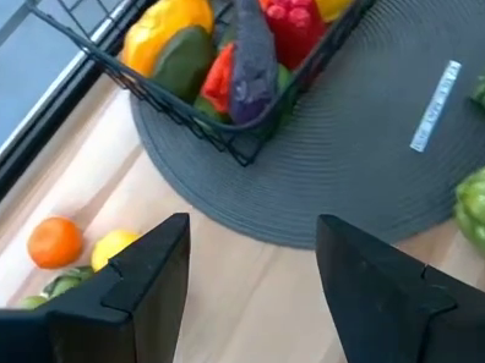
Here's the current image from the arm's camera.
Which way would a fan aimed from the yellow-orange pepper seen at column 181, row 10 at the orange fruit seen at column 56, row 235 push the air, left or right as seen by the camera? left
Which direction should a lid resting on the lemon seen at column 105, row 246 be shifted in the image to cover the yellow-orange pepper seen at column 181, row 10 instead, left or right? right
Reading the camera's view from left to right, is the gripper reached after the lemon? yes
